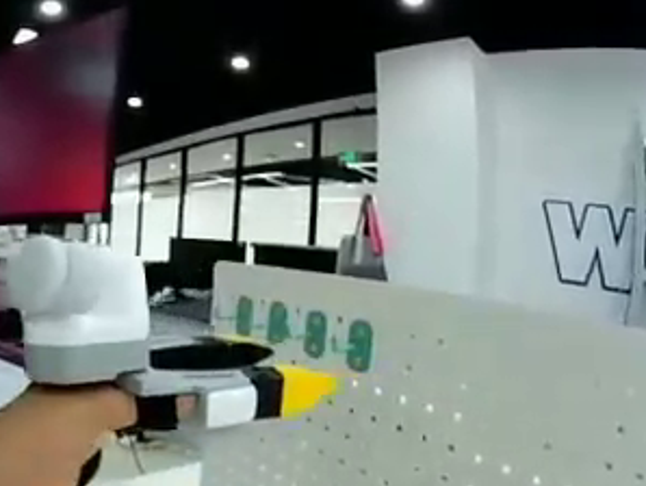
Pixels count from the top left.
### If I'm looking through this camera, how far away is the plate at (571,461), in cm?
Roughly 26.3cm.

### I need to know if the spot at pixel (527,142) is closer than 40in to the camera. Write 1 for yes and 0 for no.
0

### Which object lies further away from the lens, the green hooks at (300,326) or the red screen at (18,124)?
The more distant is the red screen.

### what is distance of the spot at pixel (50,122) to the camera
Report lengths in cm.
Depth: 62.6cm.

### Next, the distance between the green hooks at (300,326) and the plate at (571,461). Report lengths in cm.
Estimated: 27.7cm.

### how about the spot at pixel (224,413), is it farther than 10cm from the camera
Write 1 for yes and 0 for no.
1

